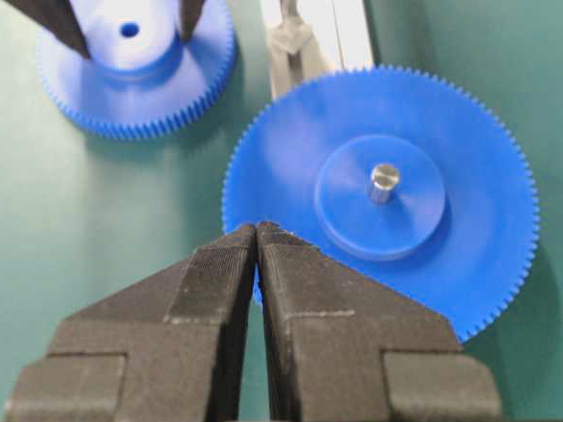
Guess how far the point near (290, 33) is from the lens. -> Roughly 0.356 metres
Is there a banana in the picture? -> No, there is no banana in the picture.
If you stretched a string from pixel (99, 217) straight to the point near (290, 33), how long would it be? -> Roughly 0.151 metres
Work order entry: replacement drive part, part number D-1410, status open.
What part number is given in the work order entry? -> D-1410
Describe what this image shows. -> Dark gripper fingers reach in from the bottom edge over a green surface, near a blue gear with a metal pin through its centre and another blue gear at the upper left.
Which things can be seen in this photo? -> Two blue toothed gears, a metal pin, a silvery metal piece and dark gripper fingers are in view on a green surface.
